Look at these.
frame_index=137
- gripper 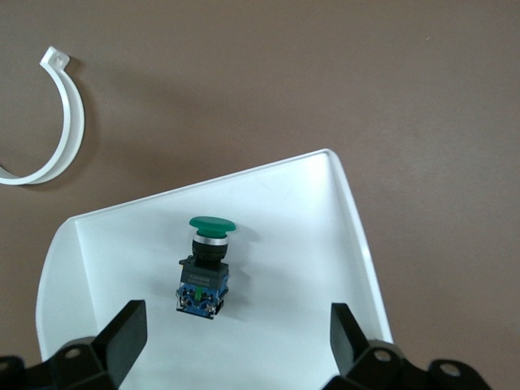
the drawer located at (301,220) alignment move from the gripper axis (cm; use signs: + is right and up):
[+4.6, +2.5]
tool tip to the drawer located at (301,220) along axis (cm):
11.5
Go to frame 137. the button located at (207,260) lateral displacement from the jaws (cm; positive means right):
-3.4
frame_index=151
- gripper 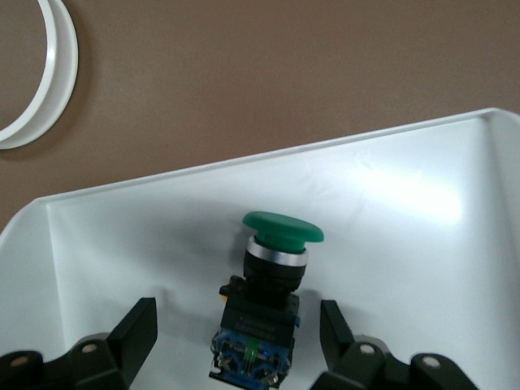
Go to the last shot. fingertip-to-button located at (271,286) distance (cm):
2.9
